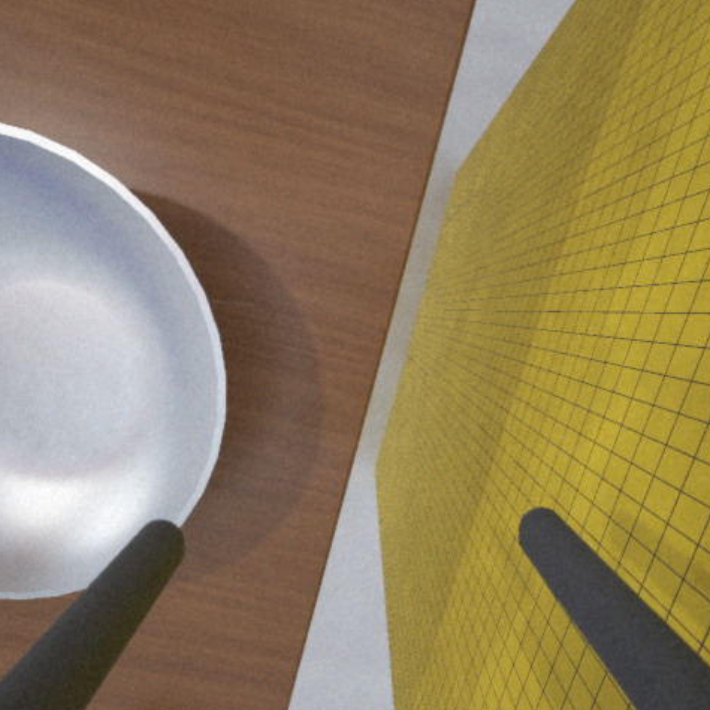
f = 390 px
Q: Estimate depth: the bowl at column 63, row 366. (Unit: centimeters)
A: 18.2 centimeters.
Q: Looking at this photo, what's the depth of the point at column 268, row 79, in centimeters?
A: 17.1 centimeters.
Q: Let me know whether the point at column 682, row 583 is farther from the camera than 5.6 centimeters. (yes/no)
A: Yes.
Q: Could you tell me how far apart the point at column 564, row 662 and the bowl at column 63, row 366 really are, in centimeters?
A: 27.3 centimeters.
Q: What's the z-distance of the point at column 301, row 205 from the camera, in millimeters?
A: 176 millimeters.
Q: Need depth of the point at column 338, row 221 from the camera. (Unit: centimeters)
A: 17.7 centimeters.
